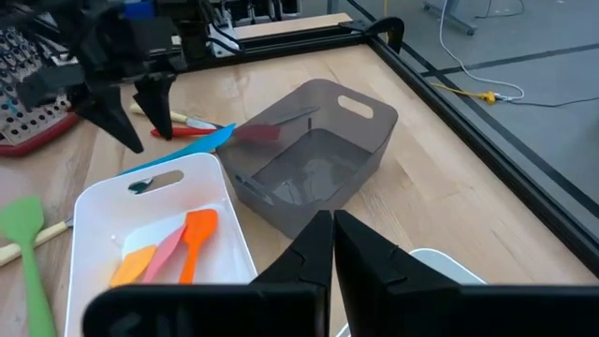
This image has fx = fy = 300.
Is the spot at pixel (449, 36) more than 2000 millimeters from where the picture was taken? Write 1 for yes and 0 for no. 1
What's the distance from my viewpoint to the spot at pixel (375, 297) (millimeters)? 61 millimeters.
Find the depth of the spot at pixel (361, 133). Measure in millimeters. About 426 millimeters.
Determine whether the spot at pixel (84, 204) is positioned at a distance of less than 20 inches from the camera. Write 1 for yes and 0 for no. 1
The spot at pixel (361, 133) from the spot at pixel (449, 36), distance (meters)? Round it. The distance is about 2.81 meters.
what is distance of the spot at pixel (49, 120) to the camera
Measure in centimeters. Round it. The depth is 45 centimeters.
